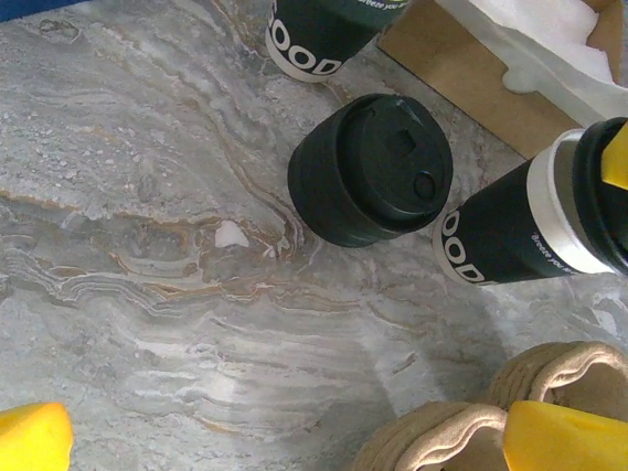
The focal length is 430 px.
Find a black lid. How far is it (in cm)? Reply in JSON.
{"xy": [602, 203], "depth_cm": 21.8}
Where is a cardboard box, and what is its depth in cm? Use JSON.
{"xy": [425, 39], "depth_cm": 33.9}
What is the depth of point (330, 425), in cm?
26.7
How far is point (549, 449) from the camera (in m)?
0.08
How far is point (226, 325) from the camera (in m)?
0.26
